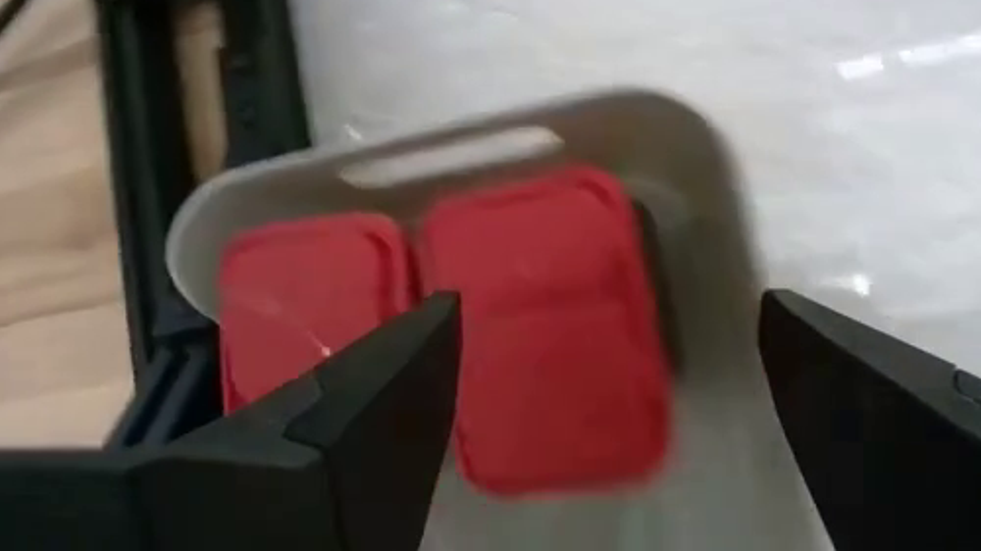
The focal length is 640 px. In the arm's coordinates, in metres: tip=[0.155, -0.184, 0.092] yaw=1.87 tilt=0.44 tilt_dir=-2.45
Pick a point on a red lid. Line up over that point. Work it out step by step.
Red lid: pixel (530, 246)
Where the gripper would land: (624, 301)
Error right in the picture ≈ -0.021 m
Error up in the picture ≈ 0.012 m
Picture right, in the arm's axes = (cos(yaw), sin(yaw)) = (cos(1.87), sin(1.87)) = (-0.295, 0.956)
Picture up, in the arm's axes = (-sin(yaw), cos(yaw)) = (-0.956, -0.295)
Move = error right · picture right + error up · picture up = -0.021 · (-0.295, 0.956) + 0.012 · (-0.956, -0.295) = (-0.005, -0.024) m
Target = tip + move = (0.155, -0.184) + (-0.005, -0.024) = (0.150, -0.208) m
Length of the move = √((-0.005)² + (-0.024)²) = 0.025 m
Lined up before the move (within 0.02 m)? 0.025 ≥ 0.02, so no
